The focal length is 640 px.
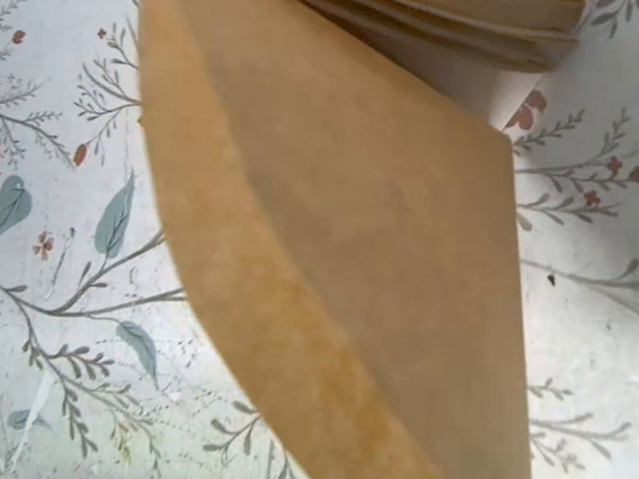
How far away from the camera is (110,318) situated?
26.1cm

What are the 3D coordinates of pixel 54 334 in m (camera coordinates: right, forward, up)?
(-0.097, 0.278, -0.033)

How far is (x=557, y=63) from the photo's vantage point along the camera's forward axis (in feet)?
0.546

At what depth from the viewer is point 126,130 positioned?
259 millimetres

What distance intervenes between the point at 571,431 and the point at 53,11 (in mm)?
247

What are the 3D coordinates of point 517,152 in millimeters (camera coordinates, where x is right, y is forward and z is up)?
(57, 174, 23)

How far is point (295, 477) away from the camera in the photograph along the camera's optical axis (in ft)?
0.709

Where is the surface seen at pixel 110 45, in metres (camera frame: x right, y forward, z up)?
(-0.076, 0.264, 0.071)

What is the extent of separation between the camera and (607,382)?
161 mm

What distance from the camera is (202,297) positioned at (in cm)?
9.9

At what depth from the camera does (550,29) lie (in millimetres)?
155

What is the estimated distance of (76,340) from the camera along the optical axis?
0.271 m

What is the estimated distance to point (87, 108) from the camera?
0.887ft
